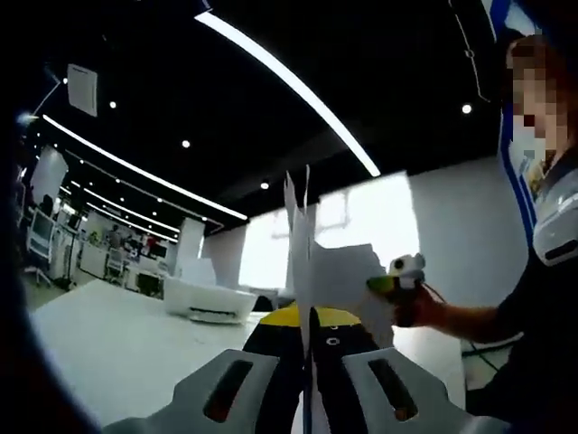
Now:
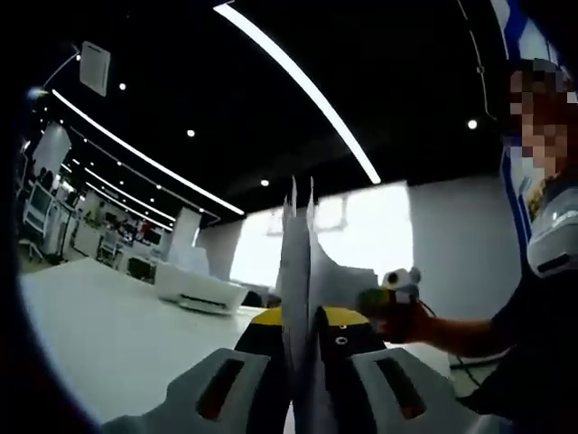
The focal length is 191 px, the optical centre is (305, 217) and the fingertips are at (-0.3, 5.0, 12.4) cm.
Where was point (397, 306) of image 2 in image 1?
[403, 292]
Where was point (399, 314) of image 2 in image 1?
[405, 300]
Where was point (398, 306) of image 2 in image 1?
[404, 293]
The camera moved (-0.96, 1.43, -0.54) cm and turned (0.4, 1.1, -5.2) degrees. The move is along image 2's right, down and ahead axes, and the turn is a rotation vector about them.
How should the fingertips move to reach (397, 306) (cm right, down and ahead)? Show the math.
Same point in image 1: (403, 292)
Lens distortion: too large to triangulate
Estimated depth ≈ 26.4 cm
Right of the camera ≈ 15.2 cm
Down from the camera ≈ 14.6 cm
From the fingertips = (right, down, depth) - fingertips = (15.2, 14.6, 26.4) - (-0.3, 5.0, 12.4) = (15.5, 9.6, 14.0) cm
Between the fingers? no
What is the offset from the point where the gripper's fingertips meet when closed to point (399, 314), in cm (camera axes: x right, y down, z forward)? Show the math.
Same point in image 1: (405, 300)
Lens distortion: too large to triangulate
Estimated depth ≈ 28.0 cm
Right of the camera ≈ 16.9 cm
Down from the camera ≈ 17.3 cm
From the fingertips = (right, down, depth) - fingertips = (16.9, 17.3, 28.0) - (-0.3, 5.0, 12.4) = (17.2, 12.3, 15.6) cm
Between the fingers? no
